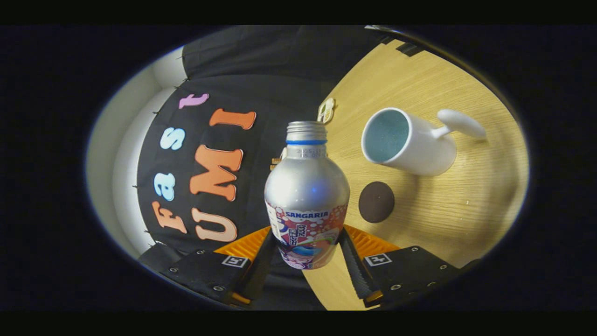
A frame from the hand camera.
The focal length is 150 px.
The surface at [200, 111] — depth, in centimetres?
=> ~62.6 cm
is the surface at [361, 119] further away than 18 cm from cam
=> yep
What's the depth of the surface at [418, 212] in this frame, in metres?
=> ~0.139 m
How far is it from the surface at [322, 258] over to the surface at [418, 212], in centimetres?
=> ~12.8 cm
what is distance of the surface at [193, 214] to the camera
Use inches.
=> ~25.5 in
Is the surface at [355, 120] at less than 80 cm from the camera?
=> yep
